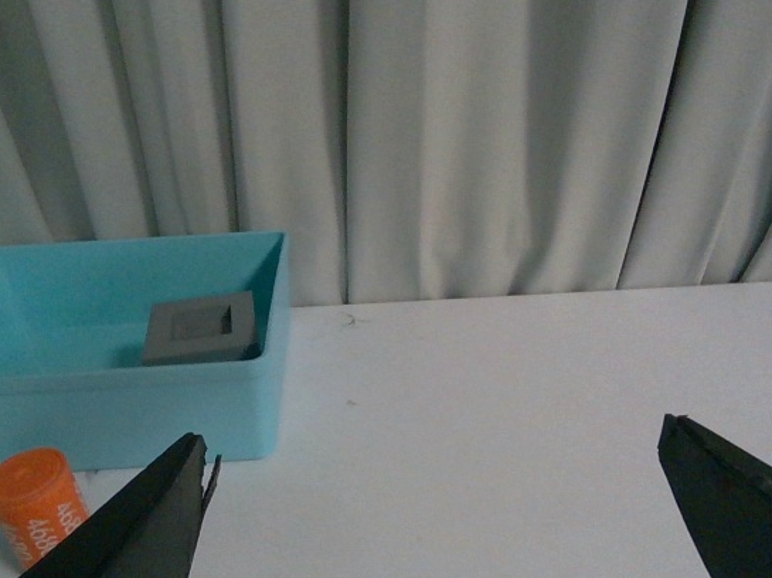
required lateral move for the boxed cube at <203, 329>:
left
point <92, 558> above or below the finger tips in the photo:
below
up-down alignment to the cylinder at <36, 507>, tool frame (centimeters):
down by 19.2
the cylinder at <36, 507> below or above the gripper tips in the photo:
below
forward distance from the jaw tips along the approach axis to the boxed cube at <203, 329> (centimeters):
32.4
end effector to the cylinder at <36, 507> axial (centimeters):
14.7
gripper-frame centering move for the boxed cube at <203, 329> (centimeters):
left by 14.4 / down by 17.9
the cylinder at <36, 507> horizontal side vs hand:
left
